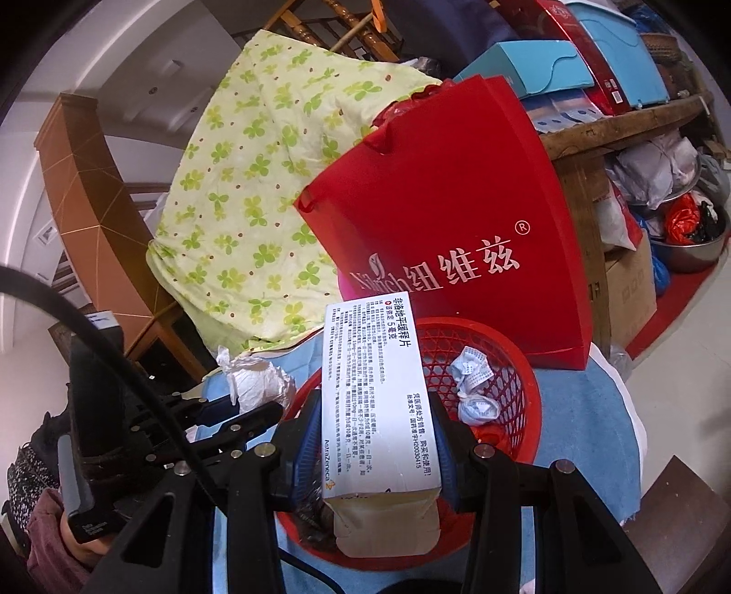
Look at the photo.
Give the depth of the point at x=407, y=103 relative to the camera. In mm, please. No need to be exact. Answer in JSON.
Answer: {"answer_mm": 362}
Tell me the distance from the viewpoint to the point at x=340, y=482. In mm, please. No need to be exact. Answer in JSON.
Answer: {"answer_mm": 94}
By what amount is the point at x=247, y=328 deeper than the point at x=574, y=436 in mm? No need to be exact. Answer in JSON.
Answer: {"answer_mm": 850}
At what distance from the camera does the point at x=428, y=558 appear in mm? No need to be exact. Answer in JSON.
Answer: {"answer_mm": 113}
